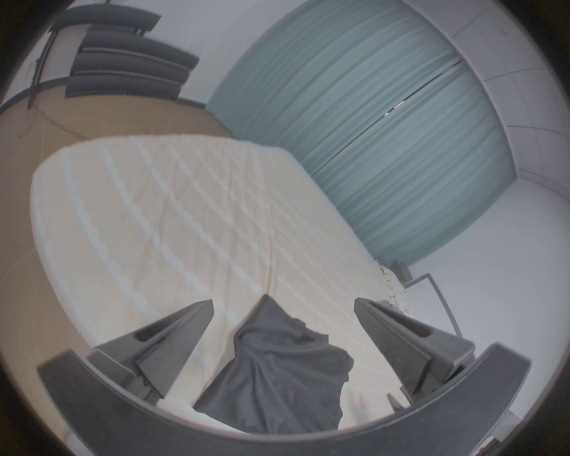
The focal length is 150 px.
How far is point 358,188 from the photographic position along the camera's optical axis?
1456mm

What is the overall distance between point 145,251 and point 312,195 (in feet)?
3.068

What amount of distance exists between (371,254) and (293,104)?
1.904m

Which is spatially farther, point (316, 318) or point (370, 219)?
point (370, 219)

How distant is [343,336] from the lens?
1.258 feet

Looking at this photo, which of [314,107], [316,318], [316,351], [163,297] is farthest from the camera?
[314,107]

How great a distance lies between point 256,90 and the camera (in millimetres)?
1319

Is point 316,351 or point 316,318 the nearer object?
point 316,351

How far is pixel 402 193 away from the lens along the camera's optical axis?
1333 mm

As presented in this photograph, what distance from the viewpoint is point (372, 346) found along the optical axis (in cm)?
46.2

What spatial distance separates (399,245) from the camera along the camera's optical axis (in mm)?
1573

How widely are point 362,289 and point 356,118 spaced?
1.466 meters

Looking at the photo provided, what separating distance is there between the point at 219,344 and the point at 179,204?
24.2 centimetres

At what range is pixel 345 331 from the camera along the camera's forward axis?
40.4 cm

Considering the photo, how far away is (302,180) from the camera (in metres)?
1.025

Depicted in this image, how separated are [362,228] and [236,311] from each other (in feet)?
5.549

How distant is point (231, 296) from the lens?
232 millimetres

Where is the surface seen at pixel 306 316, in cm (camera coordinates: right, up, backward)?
(5.3, -20.7, -33.2)

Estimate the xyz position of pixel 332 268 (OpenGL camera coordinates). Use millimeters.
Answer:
(188, -157, -574)

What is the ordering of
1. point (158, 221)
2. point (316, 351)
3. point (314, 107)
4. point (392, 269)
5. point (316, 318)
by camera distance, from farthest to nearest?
point (392, 269), point (314, 107), point (316, 318), point (316, 351), point (158, 221)

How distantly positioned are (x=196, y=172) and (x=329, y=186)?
4.662ft

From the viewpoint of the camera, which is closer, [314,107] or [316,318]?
[316,318]

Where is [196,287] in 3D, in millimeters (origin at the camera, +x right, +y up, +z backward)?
(-129, -87, -198)
